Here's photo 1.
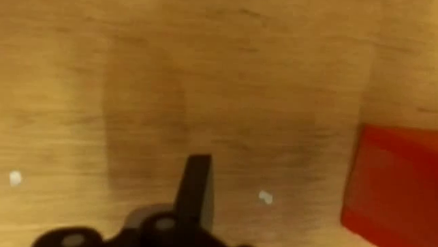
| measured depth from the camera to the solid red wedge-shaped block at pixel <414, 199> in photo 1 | 15.8 cm |
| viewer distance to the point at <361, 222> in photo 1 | 17.3 cm |
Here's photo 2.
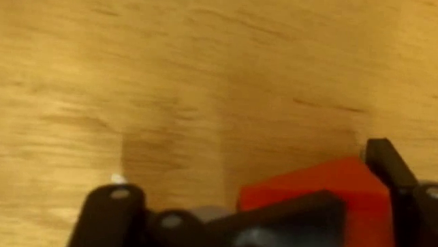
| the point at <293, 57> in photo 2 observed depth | 16.4 cm |
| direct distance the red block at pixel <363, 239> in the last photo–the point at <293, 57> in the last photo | 6.3 cm |
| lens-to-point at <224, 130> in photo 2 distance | 16.4 cm |
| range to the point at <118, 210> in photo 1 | 17.4 cm |
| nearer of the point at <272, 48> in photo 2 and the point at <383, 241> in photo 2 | the point at <383, 241> in photo 2 |
